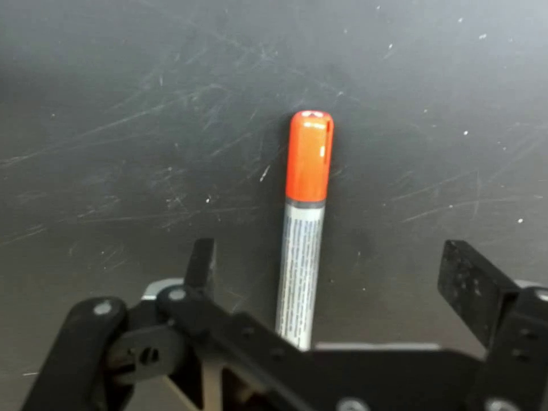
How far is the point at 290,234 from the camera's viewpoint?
0.19m

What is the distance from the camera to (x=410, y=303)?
0.23 meters

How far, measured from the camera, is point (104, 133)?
18.1 cm

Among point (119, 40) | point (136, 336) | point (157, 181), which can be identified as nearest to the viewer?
point (136, 336)

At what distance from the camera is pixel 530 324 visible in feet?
0.32

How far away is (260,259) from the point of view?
8.31 inches

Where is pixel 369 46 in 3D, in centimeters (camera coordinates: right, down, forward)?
(3.9, -6.5, 17.4)

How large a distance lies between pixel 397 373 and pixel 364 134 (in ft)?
0.40

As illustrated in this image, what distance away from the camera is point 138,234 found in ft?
0.66

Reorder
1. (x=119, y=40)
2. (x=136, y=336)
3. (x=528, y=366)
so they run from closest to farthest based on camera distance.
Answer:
(x=528, y=366) < (x=136, y=336) < (x=119, y=40)

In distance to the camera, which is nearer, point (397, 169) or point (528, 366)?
point (528, 366)

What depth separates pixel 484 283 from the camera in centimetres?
13.5

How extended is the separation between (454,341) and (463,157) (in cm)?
10.8

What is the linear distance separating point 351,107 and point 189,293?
112 millimetres

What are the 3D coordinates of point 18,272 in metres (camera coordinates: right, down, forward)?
(-0.129, 0.034, 0.206)

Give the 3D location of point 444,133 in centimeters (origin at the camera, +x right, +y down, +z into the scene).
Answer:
(7.6, -3.2, 19.1)

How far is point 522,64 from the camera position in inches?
7.14

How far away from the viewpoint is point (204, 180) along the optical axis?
0.633ft

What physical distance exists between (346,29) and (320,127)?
0.132ft

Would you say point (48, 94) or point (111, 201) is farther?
point (111, 201)

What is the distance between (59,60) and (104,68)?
0.02 metres

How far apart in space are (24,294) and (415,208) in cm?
20.3

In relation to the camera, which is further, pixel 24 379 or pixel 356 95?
pixel 24 379
